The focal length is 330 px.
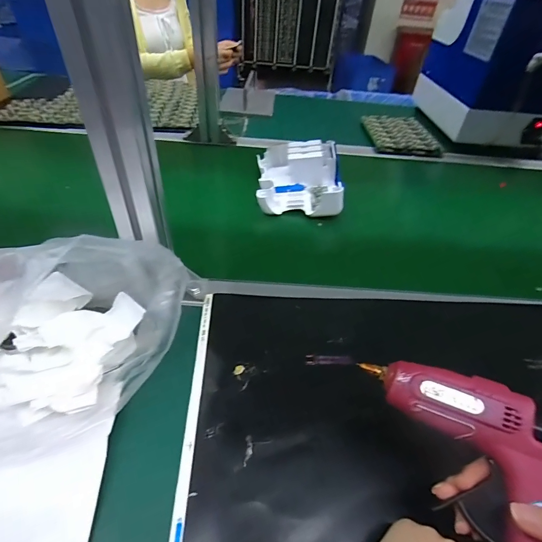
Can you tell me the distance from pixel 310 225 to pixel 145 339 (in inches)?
12.90

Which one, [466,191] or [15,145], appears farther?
[466,191]

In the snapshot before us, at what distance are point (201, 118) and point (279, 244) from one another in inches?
12.64

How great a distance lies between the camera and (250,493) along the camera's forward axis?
0.271 meters

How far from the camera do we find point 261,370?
1.142 ft

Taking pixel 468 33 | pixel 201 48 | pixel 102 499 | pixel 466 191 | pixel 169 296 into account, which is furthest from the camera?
pixel 466 191

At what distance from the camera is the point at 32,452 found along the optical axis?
26.8 centimetres

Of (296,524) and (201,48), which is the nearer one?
(296,524)

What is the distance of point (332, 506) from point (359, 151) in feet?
2.259

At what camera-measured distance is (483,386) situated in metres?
0.245

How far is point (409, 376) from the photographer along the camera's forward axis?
259 mm

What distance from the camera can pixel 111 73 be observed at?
241 mm

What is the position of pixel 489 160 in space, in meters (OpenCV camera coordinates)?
(0.483, -0.245, 0.738)

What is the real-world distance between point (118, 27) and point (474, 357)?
2.028 feet

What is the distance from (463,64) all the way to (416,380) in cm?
79.0

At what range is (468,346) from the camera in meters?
0.547

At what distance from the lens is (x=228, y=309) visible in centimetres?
39.0

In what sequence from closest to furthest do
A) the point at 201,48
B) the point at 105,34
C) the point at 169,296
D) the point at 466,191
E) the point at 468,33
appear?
the point at 105,34 < the point at 169,296 < the point at 201,48 < the point at 468,33 < the point at 466,191

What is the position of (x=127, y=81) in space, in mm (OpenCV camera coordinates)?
(-107, -141, 249)

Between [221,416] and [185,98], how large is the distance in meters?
0.807

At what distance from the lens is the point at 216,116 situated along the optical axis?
0.676 metres

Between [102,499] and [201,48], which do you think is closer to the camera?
[102,499]

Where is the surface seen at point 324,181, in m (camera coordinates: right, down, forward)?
(0.097, -0.161, 0.603)
